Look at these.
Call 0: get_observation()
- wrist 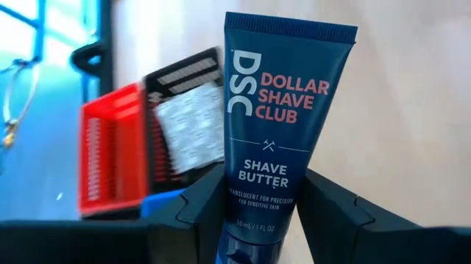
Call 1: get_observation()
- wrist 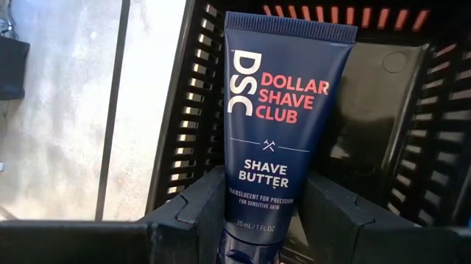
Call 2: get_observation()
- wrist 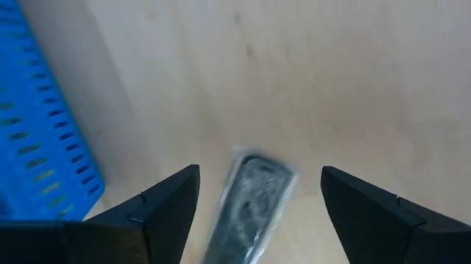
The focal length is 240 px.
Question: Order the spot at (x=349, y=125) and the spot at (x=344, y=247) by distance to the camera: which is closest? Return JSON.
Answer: {"estimate": "spot at (x=344, y=247)"}

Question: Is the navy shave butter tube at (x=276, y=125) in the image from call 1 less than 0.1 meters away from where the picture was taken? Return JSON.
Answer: {"estimate": true}

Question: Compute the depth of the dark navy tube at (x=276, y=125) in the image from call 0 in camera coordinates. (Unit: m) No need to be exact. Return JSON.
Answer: {"estimate_m": 0.08}

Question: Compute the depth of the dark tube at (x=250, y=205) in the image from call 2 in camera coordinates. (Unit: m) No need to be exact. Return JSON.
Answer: {"estimate_m": 0.14}

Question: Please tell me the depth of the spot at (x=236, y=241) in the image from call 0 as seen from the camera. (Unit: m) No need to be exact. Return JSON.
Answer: {"estimate_m": 0.10}

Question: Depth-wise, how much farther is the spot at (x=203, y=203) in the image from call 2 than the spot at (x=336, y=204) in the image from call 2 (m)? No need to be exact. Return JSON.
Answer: {"estimate_m": 0.06}

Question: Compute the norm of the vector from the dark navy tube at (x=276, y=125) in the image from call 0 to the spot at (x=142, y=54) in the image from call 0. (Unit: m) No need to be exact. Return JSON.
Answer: {"estimate_m": 0.38}

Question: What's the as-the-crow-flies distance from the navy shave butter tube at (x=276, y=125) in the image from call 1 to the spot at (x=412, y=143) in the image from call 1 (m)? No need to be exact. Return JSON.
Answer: {"estimate_m": 0.07}

